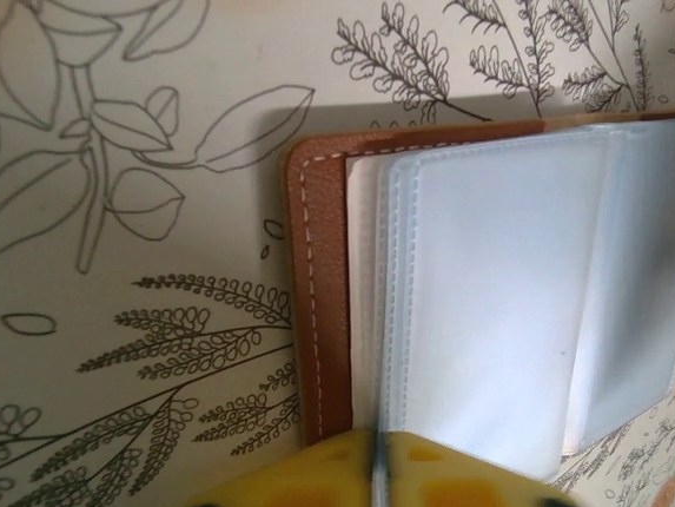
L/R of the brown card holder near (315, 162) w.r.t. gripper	Left.
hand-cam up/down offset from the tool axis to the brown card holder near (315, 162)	Up: 2.3 inches.
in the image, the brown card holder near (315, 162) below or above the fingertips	Above.
